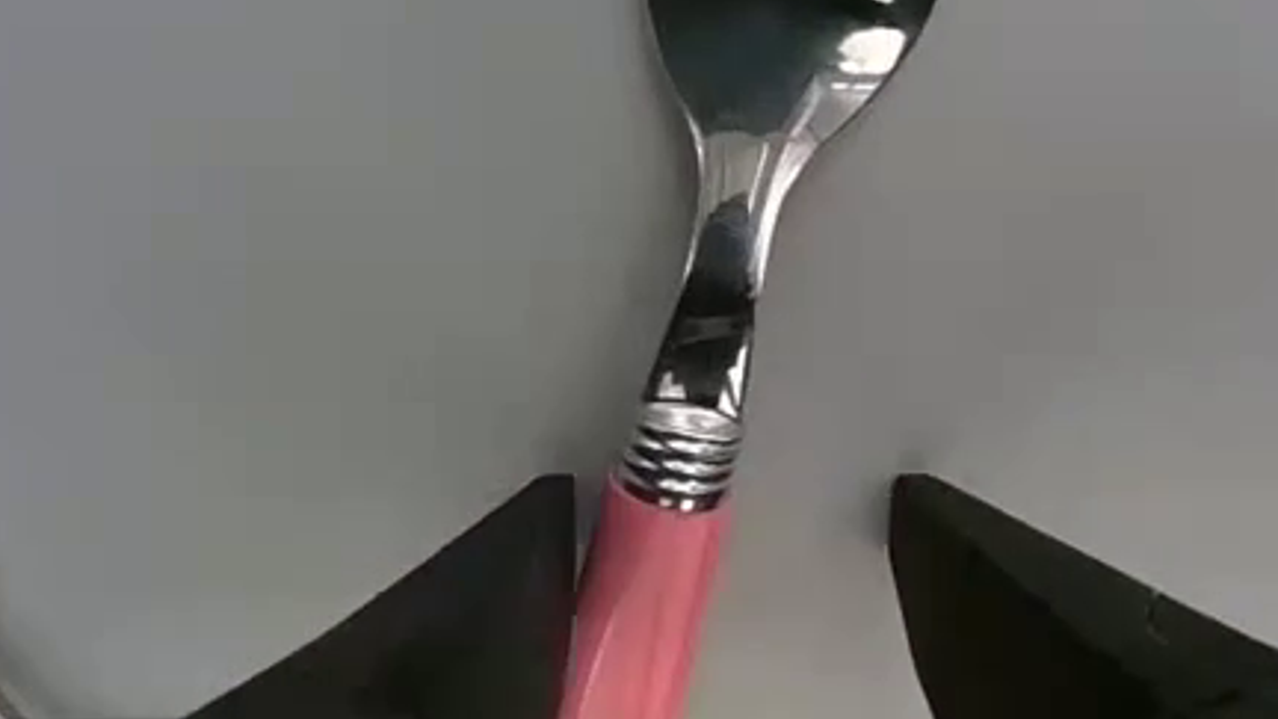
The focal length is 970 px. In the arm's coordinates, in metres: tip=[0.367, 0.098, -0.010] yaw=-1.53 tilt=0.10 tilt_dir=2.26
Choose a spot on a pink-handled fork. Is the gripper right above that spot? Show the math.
Pink-handled fork: at (687, 397)
Going straight down, the gripper lands at: (765, 531)
Offset right in the picture ≈ -0.008 m
Offset up in the picture ≈ 0.020 m
Picture right, in the arm's axes = (cos(yaw), sin(yaw)) = (cos(-1.53), sin(-1.53)) = (0.041, -0.999)
Picture up, in the arm's axes = (-sin(yaw), cos(yaw)) = (0.999, 0.041)
Move = offset right · picture right + offset up · picture up = -0.008 · (0.041, -0.999) + 0.020 · (0.999, 0.041) = (0.020, 0.009) m
Goal = tip + move = (0.367, 0.098) + (0.020, 0.009) = (0.387, 0.107) m
Length of the move = √(0.020² + 0.009²) = 0.022 m
Lined up (within 0.02 m)? 0.022 ≥ 0.02, so no
